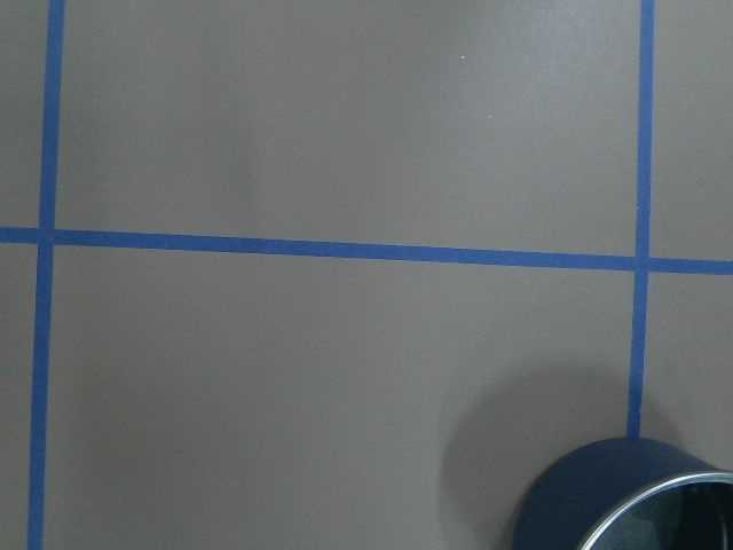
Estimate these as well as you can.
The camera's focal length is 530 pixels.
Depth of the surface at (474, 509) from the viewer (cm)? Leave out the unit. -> 36.6
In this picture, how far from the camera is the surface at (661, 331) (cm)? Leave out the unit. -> 37.3
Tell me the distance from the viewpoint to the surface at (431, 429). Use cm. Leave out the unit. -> 36.3
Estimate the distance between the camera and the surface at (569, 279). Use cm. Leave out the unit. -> 36.8
